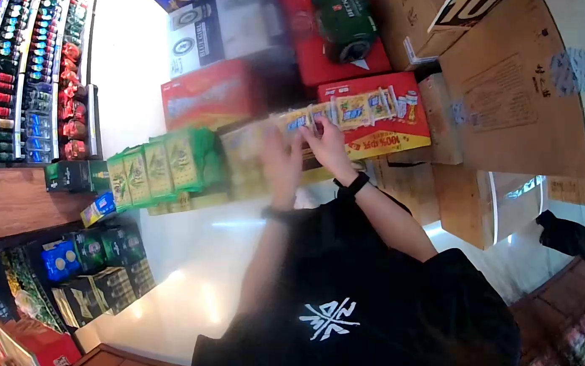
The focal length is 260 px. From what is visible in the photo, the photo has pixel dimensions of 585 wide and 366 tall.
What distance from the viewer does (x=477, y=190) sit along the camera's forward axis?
60.5cm

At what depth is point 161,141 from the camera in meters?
0.511

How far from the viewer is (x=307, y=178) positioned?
53.58 inches

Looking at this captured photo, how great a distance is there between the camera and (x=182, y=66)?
0.703 meters

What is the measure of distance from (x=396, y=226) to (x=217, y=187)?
467 millimetres

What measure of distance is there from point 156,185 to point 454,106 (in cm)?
71.4

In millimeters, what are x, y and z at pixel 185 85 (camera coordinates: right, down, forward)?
(-322, -292, 693)

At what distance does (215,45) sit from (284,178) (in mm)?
508

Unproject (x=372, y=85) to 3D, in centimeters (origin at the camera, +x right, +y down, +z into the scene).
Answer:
(21.2, -24.9, 62.0)

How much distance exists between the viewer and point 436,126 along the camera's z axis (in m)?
0.589

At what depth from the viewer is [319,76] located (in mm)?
727

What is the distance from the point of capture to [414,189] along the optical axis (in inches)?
36.90

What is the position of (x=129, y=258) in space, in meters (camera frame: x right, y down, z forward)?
(-1.055, 0.525, 1.405)

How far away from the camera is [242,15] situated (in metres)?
0.651

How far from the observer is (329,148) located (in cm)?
52.4

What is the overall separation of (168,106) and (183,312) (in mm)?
1984

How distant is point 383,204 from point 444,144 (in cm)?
29.6
